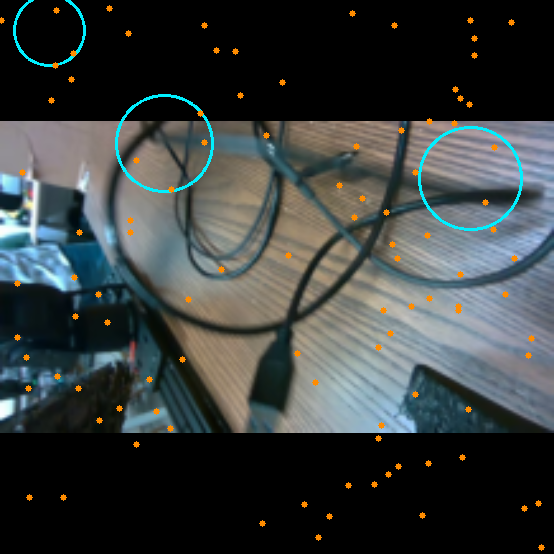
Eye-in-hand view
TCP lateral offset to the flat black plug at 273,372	Left 0.002 meters.
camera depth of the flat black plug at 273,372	0.228 meters.
